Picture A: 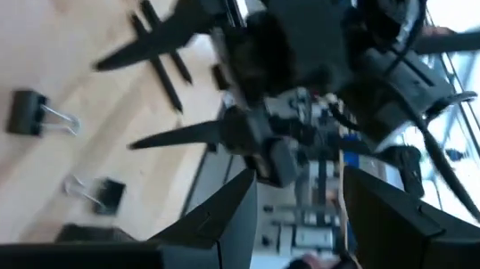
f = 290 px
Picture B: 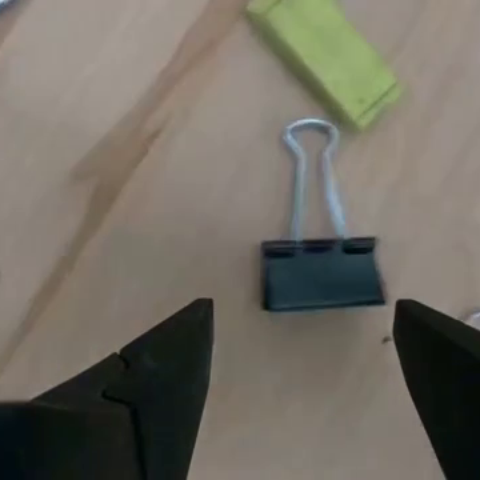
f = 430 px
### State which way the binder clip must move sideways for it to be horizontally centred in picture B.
left

